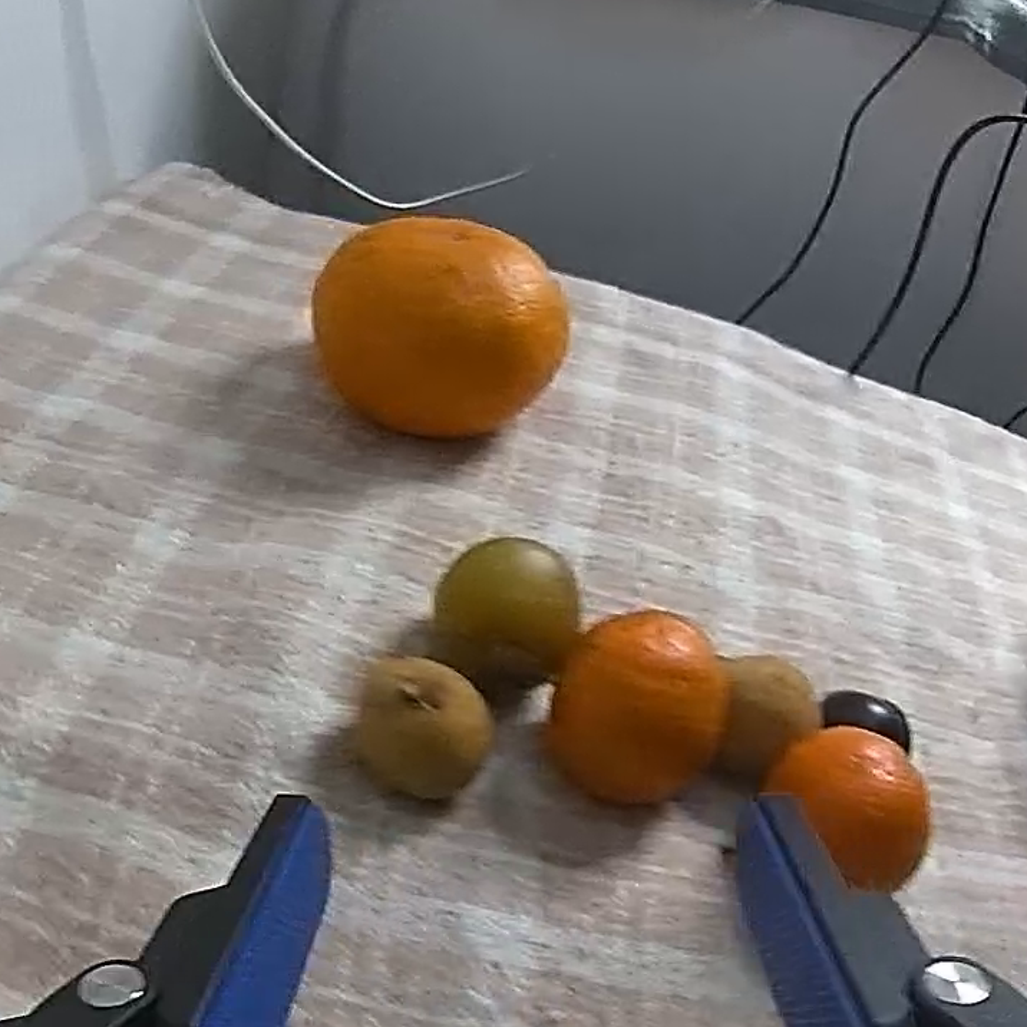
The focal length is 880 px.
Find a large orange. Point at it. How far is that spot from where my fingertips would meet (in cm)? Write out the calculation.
Where the fingertips would meet: at (534, 815), depth ≈ 13.1 cm
Large orange: at (442, 324), depth ≈ 22.1 cm
Ahead = object depth - fingertip depth = 22.1 - 13.1 = 9.0 cm
Right of the fingertips ≈ -2.4 cm
Down from the fingertips ≈ -10.2 cm
Distance = sqrt(ahead^2 + right^2 + down^2) = sqrt(9.0^2 + (-2.4)^2 + (-10.2)^2) = 13.8 cm
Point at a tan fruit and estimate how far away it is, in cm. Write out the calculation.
Position in the image: (425, 730)
Edge pixels: (351, 712), (492, 746)
Apparent span = sqrt((492 - 351)^2 + (746 - 712)^2) = 145 px
Physical span ≈ 2.7 cm
Depth = focal length * physical span / apparent span = 880 * 2.7 / 145 = 16.4 cm
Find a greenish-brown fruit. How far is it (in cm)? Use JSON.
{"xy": [505, 601], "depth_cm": 18.0}
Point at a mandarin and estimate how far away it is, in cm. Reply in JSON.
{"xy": [634, 703], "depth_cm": 16.5}
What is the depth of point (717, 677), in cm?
17.5
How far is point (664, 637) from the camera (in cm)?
17.2
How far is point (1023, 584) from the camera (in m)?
0.284
